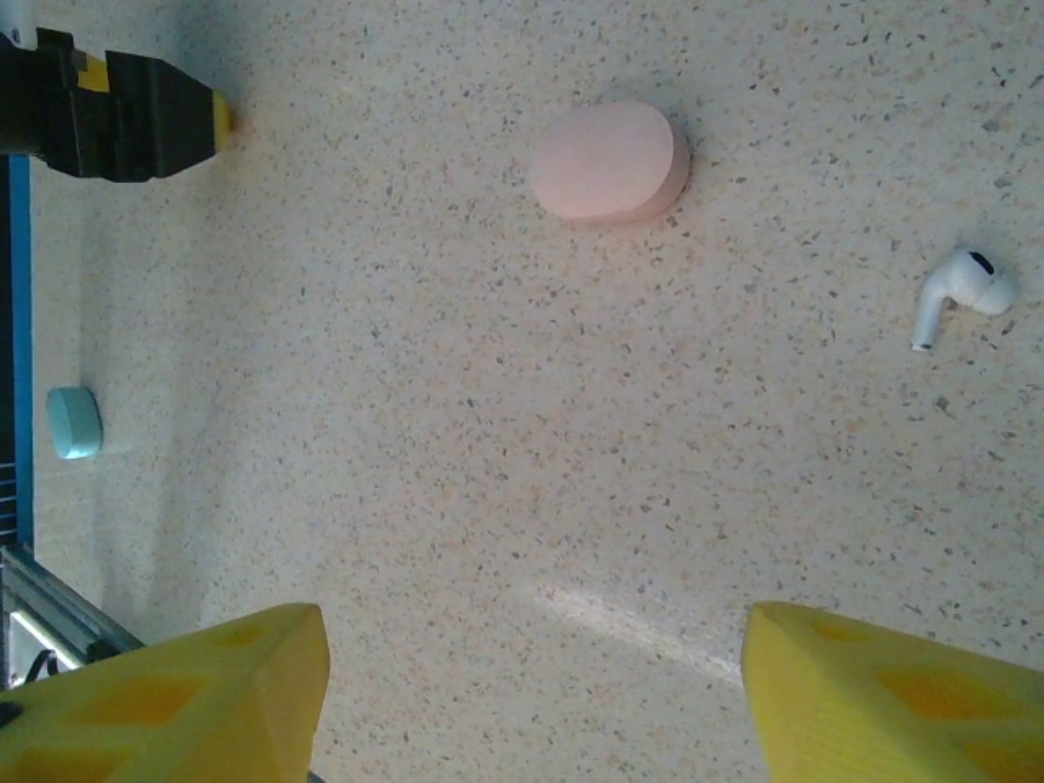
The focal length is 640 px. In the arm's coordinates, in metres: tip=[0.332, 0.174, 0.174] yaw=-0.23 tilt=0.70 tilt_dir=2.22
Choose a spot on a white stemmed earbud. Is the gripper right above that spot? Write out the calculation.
White stemmed earbud: pixel (969, 281)
Going straight down, the gripper lands at: (778, 478)
Gap right in the image: about 0.056 m
Gap up in the image: about 0.063 m
Image right, in the arm's axes = (cos(yaw), sin(yaw)) = (cos(-0.23), sin(-0.23)) = (0.974, -0.228)
Image up, in the arm's axes = (-sin(yaw), cos(yaw)) = (0.228, 0.974)
Move = gap right * image right + gap up * image up = 0.056 * (0.974, -0.228) + 0.063 * (0.228, 0.974) = (0.069, 0.049) m
Goal = tip + move = (0.332, 0.174) + (0.069, 0.049) = (0.401, 0.223) m
Distance to move = sqrt(0.069^2 + 0.049^2) = 0.085 m
Lined up (within 0.02 m)? 0.085 >= 0.02, so no
